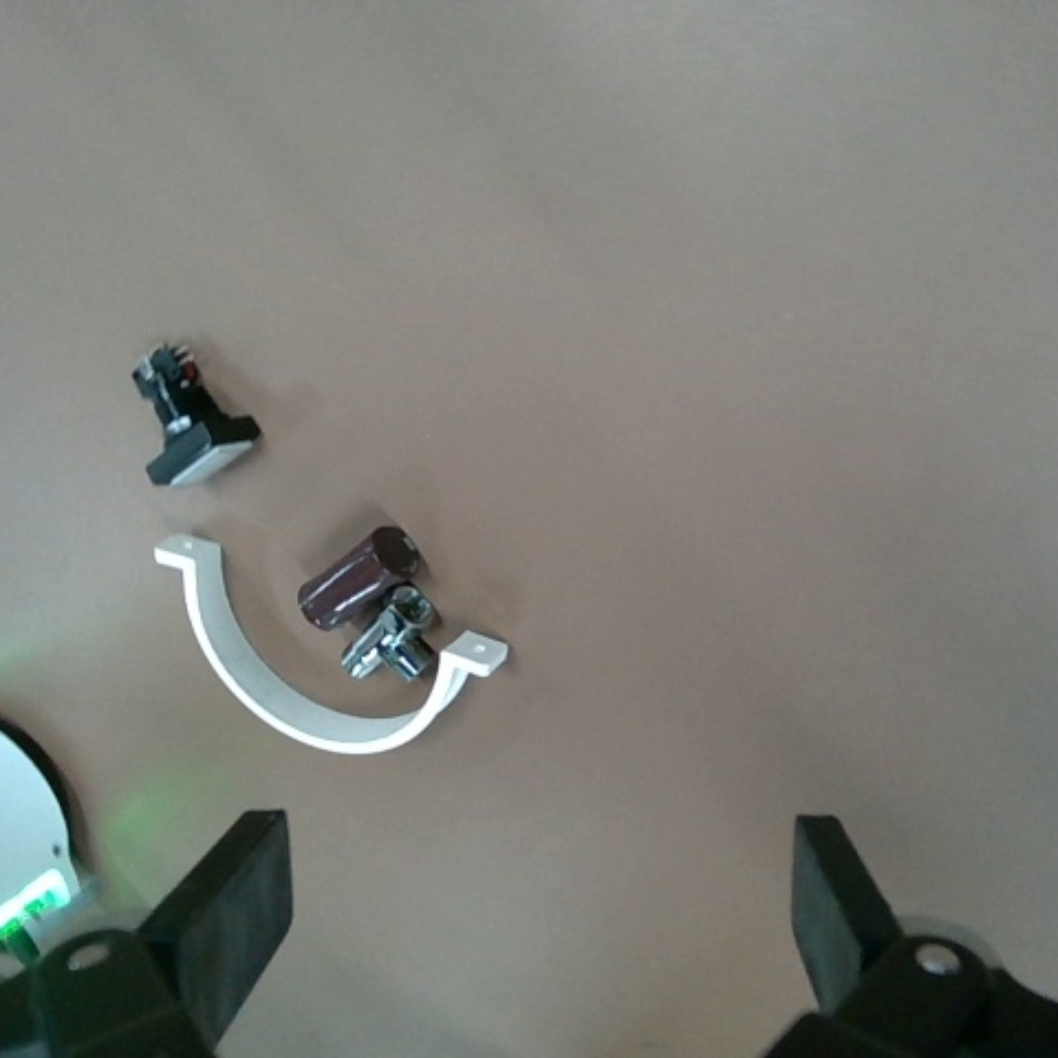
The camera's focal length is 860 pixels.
Query: Hey, how wide's the dark cylinder?
Result: about 2.8 centimeters
Query: The dark cylinder — real length?
Result: about 6.7 centimeters
